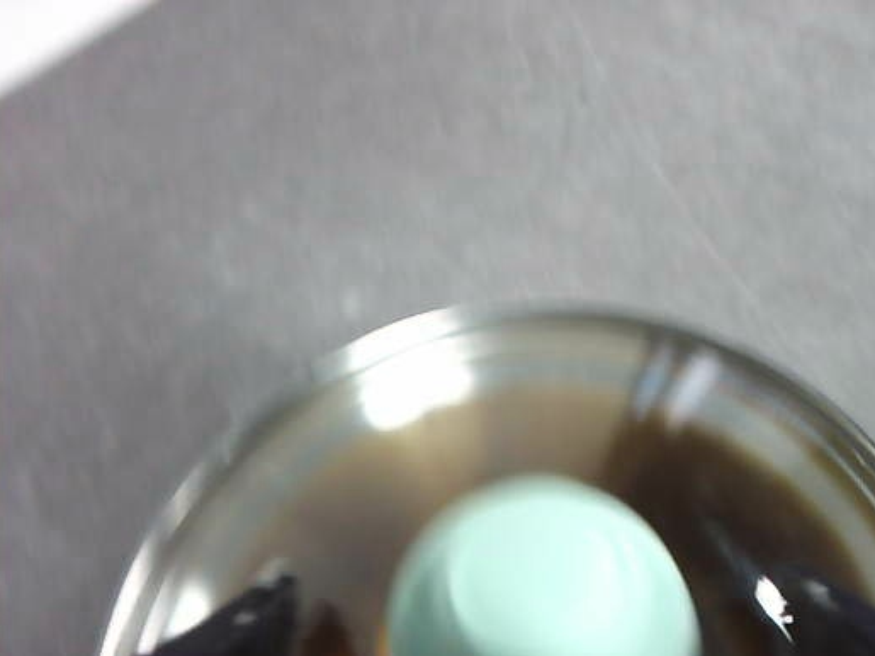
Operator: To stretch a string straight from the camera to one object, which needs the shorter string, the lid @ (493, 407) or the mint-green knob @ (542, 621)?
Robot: the mint-green knob
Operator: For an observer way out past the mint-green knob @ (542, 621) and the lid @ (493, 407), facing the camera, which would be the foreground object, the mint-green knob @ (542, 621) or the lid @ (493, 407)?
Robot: the lid
